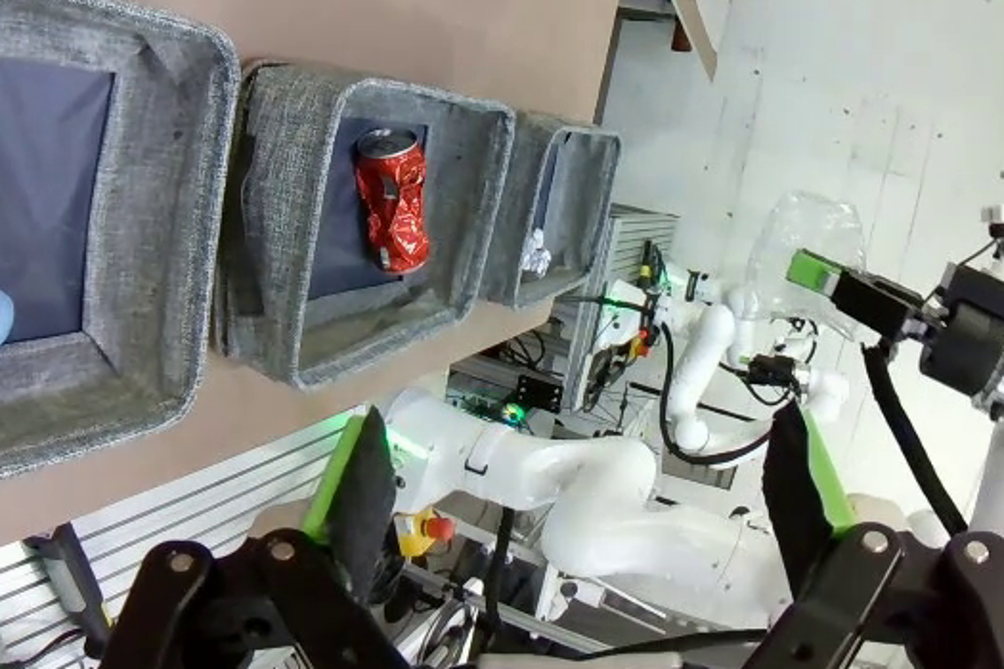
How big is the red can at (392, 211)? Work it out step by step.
Actual size ≈ 12.8 cm
Endpoints: (388, 128), (395, 271)
Size in pixels = √((395 − 388)² + (271 − 128)²) = 143 px
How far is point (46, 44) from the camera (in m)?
0.286
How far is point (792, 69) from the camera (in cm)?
341.8
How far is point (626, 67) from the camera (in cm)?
373.0
